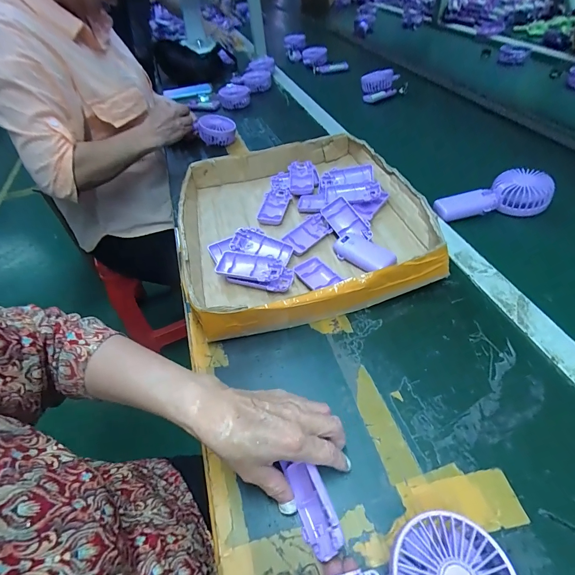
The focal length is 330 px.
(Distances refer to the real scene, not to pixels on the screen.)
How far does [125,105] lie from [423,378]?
80.4 cm

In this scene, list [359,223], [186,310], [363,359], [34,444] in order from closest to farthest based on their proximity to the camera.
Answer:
[34,444] → [363,359] → [186,310] → [359,223]

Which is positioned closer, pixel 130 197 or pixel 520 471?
pixel 520 471

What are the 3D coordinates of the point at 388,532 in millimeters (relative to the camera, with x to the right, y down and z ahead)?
(88, 213, 289)

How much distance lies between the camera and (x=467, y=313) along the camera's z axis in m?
0.437

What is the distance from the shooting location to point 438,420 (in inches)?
13.83

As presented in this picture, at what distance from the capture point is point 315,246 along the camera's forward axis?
545 mm

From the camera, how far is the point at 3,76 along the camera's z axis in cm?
55.7

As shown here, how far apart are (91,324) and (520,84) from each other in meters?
1.422

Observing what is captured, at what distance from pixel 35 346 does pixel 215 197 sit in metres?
0.464

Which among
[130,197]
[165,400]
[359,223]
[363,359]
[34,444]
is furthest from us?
[130,197]

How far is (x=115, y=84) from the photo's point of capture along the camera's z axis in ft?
2.331

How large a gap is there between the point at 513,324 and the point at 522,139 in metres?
0.981

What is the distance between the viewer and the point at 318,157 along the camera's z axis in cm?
72.5

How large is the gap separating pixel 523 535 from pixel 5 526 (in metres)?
0.376

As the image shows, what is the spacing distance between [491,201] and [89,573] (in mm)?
670

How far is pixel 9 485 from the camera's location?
0.189 metres

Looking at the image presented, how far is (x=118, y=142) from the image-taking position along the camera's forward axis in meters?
0.711

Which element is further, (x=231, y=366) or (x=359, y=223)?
(x=359, y=223)

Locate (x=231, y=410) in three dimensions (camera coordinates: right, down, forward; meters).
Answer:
(-0.047, 0.102, 0.277)

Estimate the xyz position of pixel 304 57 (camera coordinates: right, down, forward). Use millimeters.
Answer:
(73, -958, 1390)

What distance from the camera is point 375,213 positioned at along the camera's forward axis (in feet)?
1.874

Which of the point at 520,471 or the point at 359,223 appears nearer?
the point at 520,471
